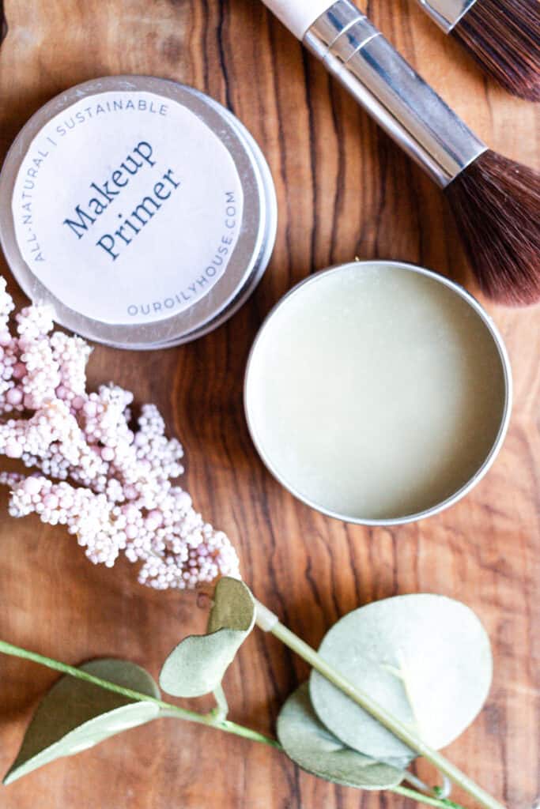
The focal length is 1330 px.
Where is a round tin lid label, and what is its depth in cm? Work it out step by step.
Location: (127, 207)
Edge pixels: (98, 94), (156, 321)
Size in pixels = √((156 - 98)² + (321 - 94)²) = 234 px
True size ≈ 5.9 cm
Distance = focal length · true size / size in pixels = 1330 · 5.9 / 234 = 33.5 cm
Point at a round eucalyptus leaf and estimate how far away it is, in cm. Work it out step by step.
Location: (405, 672)
Edge pixels: (315, 709), (486, 637)
Size in pixels = √((486 - 315)² + (709 - 637)²) = 186 px
True size ≈ 4.7 cm
Distance = focal length · true size / size in pixels = 1330 · 4.7 / 186 = 33.6 cm
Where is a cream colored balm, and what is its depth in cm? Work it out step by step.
Location: (376, 391)
Edge pixels: (245, 400), (510, 383)
Size in pixels = √((510 - 245)² + (400 - 383)²) = 266 px
True size ≈ 6.5 cm
Distance = focal length · true size / size in pixels = 1330 · 6.5 / 266 = 32.5 cm
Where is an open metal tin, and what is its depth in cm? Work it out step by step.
Location: (263, 365)
Edge pixels: (246, 401), (511, 394)
Size in pixels = √((511 - 246)² + (401 - 394)²) = 265 px
True size ≈ 6.4 cm
Distance = focal length · true size / size in pixels = 1330 · 6.4 / 265 = 32.1 cm
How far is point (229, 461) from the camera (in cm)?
34.6
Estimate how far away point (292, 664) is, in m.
0.35
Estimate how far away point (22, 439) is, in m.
0.30
